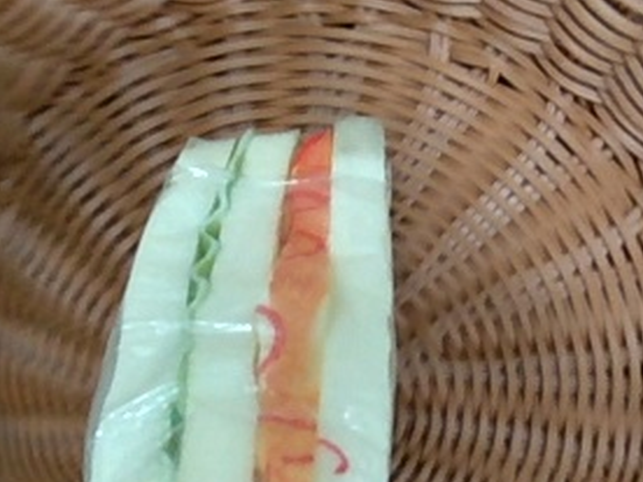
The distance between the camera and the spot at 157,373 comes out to 15.6cm.
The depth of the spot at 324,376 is 15.7cm.
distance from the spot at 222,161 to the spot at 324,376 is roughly 5.9cm
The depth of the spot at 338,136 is 19.6cm.
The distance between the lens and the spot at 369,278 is 17.2cm.
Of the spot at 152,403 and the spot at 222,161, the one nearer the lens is the spot at 152,403.
